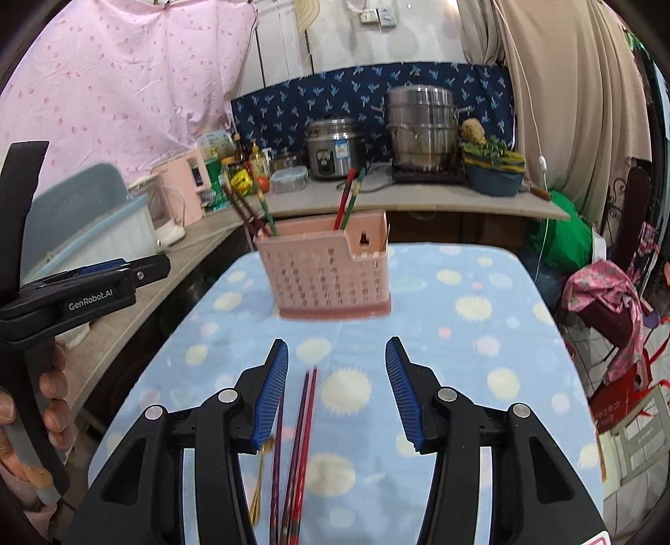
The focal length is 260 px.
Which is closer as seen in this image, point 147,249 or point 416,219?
point 147,249

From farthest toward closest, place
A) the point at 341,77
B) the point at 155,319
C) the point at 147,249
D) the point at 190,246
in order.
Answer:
1. the point at 341,77
2. the point at 155,319
3. the point at 190,246
4. the point at 147,249

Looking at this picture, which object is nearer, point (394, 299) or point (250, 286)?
point (394, 299)

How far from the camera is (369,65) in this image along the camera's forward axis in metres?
0.890

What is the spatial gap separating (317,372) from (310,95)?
125.5 cm

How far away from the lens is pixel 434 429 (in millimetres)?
63

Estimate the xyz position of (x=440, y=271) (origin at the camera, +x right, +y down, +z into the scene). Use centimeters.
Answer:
(19.8, -2.0, 47.1)

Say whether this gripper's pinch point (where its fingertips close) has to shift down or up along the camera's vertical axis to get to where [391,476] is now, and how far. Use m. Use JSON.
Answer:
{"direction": "down", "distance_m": 0.158}

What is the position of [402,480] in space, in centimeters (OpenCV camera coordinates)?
(6.5, 19.6, 19.6)

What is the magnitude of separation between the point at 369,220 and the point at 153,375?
1.451 feet

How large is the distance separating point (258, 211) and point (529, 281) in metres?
0.786

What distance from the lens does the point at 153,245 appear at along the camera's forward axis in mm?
515

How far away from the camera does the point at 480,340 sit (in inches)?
12.61

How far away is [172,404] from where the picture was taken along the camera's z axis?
0.296 meters

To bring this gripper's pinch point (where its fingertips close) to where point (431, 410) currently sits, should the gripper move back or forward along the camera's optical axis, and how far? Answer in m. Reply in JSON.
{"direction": "back", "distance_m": 0.059}

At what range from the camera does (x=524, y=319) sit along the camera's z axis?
33.1 centimetres

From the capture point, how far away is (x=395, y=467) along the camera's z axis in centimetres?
20.9

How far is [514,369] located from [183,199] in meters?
0.949

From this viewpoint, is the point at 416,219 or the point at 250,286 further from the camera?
the point at 416,219

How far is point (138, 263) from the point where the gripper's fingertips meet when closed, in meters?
0.143

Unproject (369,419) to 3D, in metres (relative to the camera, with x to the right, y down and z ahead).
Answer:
(0.037, 0.155, 0.262)

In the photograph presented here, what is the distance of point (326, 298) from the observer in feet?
1.281

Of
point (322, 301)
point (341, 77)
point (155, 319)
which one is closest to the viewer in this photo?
point (322, 301)

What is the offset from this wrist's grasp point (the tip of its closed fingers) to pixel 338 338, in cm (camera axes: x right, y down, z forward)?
(0.2, 4.6, 24.5)

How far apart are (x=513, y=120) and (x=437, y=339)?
45.16 inches

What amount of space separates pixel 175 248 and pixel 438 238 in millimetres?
844

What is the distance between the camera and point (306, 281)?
37.8cm
